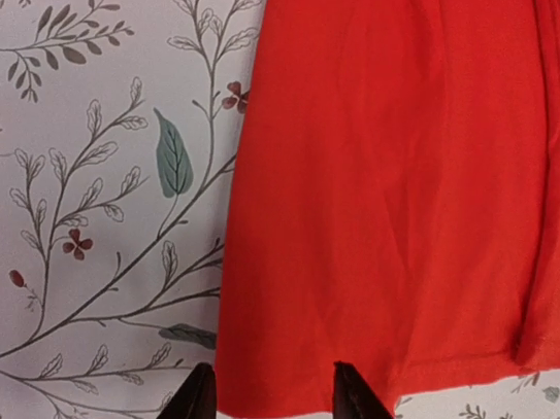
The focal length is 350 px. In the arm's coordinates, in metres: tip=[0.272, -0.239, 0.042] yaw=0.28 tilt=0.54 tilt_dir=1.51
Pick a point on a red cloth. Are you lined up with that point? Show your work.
Red cloth: pixel (417, 222)
Going straight down, the gripper lands at: (256, 338)
Offset right in the picture ≈ 0.071 m
Offset up in the picture ≈ 0.045 m
Picture right, in the arm's axes = (cos(yaw), sin(yaw)) = (cos(0.28), sin(0.28)) = (0.961, 0.276)
Picture up, in the arm's axes = (-sin(yaw), cos(yaw)) = (-0.276, 0.961)
Move = offset right × picture right + offset up × picture up = 0.071 × (0.961, 0.276) + 0.045 × (-0.276, 0.961) = (0.056, 0.063) m
Goal = tip + move = (0.272, -0.239) + (0.056, 0.063) = (0.328, -0.176) m
Length of the move = √(0.056² + 0.063²) = 0.084 m
Lined up (within 0.02 m)? 0.084 ≥ 0.02, so no
